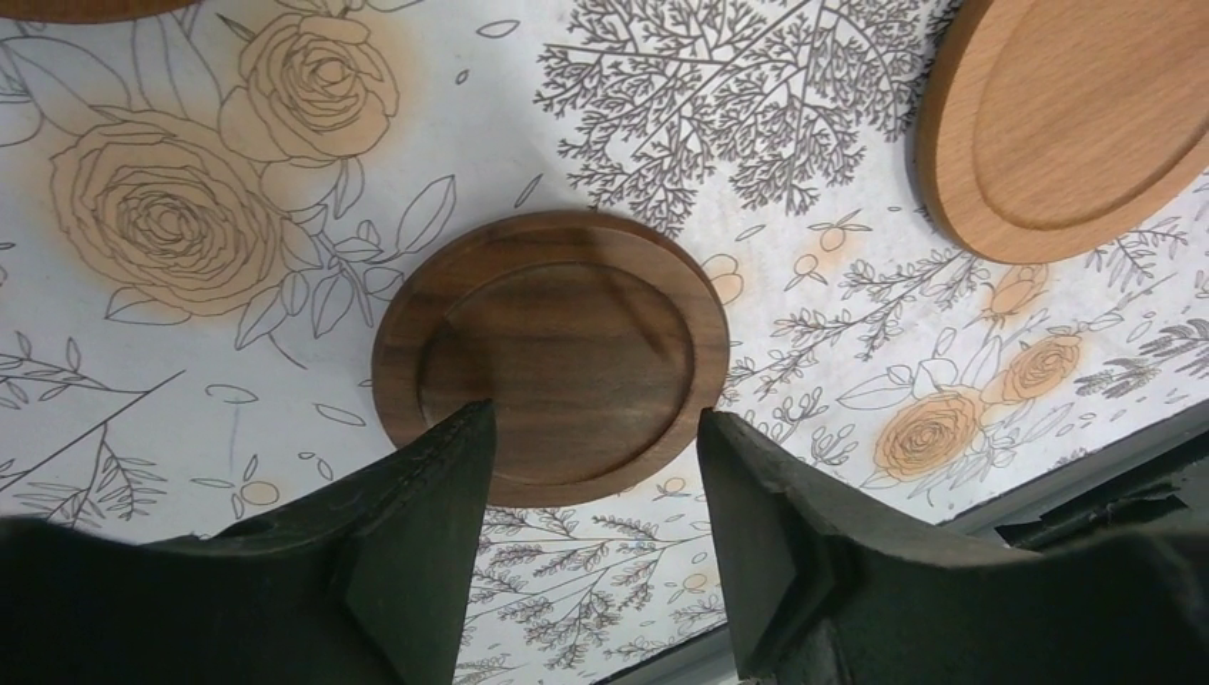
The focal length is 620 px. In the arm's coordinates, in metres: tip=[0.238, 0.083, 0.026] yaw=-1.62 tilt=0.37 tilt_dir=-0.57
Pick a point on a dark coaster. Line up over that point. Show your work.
Dark coaster: at (549, 336)
Where the gripper would land: (590, 398)
Offset right in the image ≈ -0.009 m
Offset up in the image ≈ 0.020 m
Image right, in the arm's axes = (cos(yaw), sin(yaw)) = (cos(-1.62), sin(-1.62)) = (-0.049, -0.999)
Image up, in the arm's axes = (-sin(yaw), cos(yaw)) = (0.999, -0.049)
Move = offset right * image right + offset up * image up = -0.009 * (-0.049, -0.999) + 0.020 * (0.999, -0.049) = (0.020, 0.008) m
Goal = tip + move = (0.238, 0.083) + (0.020, 0.008) = (0.258, 0.091) m
Length of the move = sqrt(0.020^2 + 0.008^2) = 0.022 m
Lined up before the move (within 0.02 m)? 0.022 >= 0.02, so no
